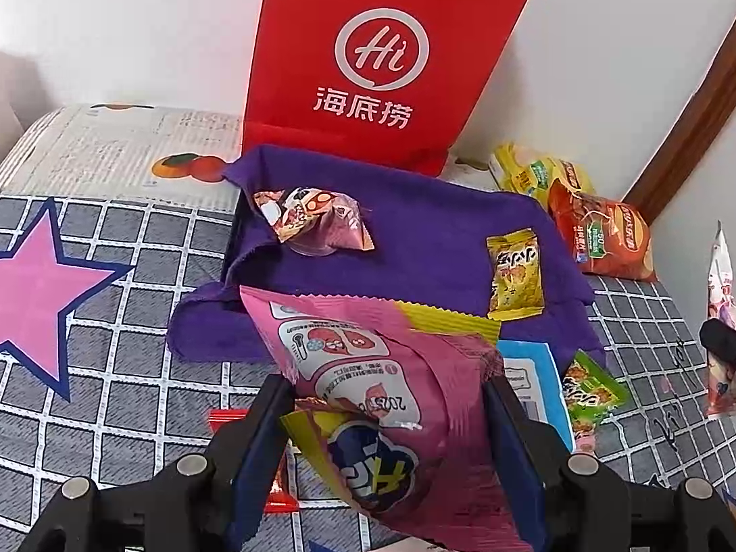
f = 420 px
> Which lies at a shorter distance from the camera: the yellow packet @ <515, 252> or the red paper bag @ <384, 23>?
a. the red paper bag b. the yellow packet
a. the red paper bag
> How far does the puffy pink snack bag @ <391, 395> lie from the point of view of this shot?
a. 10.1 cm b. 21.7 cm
a. 10.1 cm
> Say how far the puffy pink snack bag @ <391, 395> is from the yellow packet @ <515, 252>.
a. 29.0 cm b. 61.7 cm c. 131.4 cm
a. 29.0 cm
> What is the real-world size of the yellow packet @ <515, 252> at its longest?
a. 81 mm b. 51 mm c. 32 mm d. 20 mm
a. 81 mm
